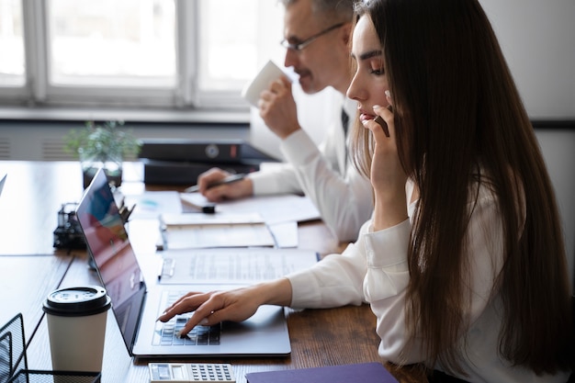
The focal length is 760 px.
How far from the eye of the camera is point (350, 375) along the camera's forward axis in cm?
108

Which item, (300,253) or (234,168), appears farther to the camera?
(234,168)

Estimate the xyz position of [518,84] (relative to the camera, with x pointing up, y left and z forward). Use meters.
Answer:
(0.38, -0.82, 2.70)

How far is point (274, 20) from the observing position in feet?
10.9

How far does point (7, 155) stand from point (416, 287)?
9.49 feet

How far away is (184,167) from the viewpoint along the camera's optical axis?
237 cm

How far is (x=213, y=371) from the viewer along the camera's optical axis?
106 centimetres

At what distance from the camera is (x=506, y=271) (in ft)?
3.78

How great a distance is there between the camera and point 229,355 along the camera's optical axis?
45.4 inches

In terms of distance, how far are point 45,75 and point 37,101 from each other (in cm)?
13

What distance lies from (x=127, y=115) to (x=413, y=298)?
8.95ft

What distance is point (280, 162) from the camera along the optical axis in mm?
2719

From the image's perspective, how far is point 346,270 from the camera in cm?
146

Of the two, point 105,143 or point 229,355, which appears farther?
point 105,143

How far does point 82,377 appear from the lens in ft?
3.24

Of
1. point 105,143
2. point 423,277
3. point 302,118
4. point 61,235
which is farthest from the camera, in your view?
point 302,118

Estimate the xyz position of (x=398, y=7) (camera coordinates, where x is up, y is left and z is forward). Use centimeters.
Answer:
(28, -17, 117)

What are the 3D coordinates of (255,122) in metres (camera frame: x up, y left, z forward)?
(0.31, 0.14, 3.41)

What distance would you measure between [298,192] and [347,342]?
1089 millimetres

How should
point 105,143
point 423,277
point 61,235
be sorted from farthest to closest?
point 105,143
point 61,235
point 423,277

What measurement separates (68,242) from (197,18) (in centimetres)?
221

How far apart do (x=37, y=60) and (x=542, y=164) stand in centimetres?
303

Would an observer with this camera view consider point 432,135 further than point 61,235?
No
